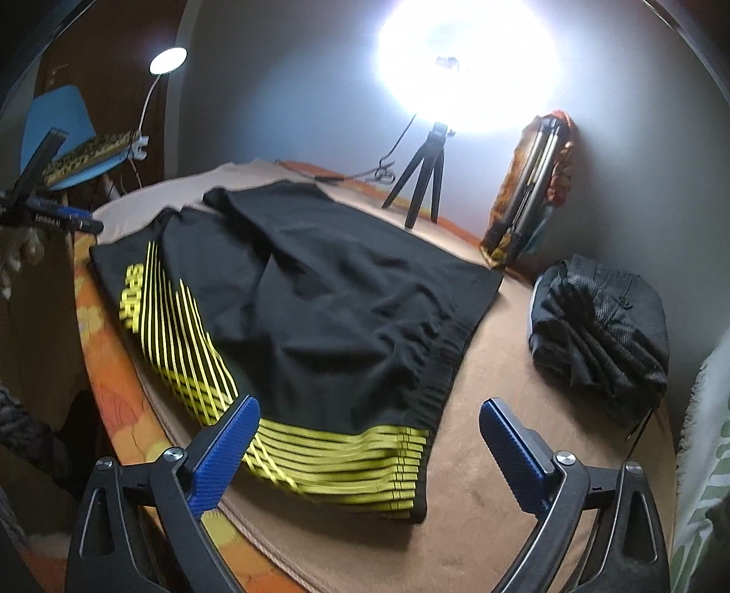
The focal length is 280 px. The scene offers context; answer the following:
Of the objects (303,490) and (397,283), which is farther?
(397,283)

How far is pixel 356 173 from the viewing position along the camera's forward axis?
68.2cm

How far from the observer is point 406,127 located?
0.52 m

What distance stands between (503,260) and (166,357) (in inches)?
19.76

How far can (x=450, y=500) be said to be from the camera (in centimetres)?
16.4

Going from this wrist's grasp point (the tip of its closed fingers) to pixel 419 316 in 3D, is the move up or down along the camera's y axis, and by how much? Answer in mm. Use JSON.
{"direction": "up", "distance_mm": 34}

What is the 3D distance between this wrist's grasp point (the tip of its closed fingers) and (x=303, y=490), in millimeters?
75

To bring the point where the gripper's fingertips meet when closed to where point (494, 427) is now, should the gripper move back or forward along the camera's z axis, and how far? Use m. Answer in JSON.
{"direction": "back", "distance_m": 0.036}

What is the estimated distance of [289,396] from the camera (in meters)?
0.20

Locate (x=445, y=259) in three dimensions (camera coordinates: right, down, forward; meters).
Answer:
(0.117, -0.081, 0.406)

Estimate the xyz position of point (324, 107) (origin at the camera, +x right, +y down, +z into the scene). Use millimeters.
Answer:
(-117, -568, 620)

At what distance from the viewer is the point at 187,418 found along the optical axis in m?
0.17

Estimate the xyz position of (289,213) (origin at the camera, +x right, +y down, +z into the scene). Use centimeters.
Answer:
(-12.2, -15.7, 41.2)

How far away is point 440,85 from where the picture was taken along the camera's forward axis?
0.42 meters

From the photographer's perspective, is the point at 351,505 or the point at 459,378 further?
the point at 459,378

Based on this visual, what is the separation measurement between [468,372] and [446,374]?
40mm

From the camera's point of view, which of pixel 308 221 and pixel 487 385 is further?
pixel 308 221

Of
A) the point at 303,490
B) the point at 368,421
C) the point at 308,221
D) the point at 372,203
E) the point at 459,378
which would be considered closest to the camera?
the point at 303,490

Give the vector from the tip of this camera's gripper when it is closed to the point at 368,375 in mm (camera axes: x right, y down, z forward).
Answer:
(1, 12, 90)

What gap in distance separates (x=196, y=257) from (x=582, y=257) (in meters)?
0.60

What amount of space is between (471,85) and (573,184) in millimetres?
276

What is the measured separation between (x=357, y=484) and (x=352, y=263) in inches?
9.40

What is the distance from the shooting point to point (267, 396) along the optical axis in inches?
7.58

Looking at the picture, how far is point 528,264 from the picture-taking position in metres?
0.48

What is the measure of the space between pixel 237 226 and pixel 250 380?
0.25 m

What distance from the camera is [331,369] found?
217mm

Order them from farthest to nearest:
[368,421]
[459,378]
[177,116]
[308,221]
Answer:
[177,116] > [308,221] > [459,378] > [368,421]
